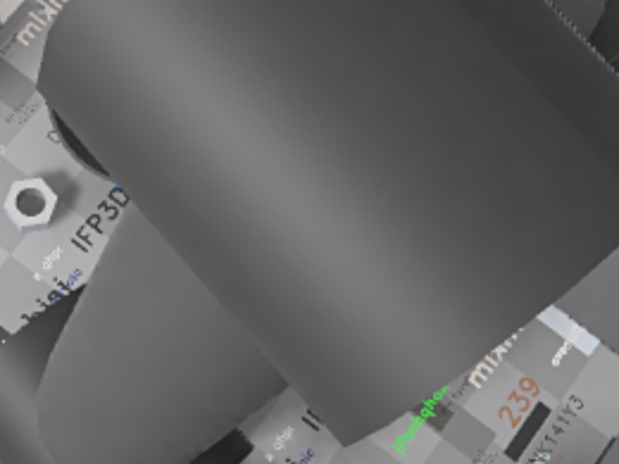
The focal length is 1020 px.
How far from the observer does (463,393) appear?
0.72m

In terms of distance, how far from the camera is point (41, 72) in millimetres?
241

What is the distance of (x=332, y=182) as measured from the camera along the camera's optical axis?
0.687 ft

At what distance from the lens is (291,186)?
8.34 inches

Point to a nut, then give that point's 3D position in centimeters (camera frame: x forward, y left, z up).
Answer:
(24, 191), at (68.8, 19.5, 2.8)
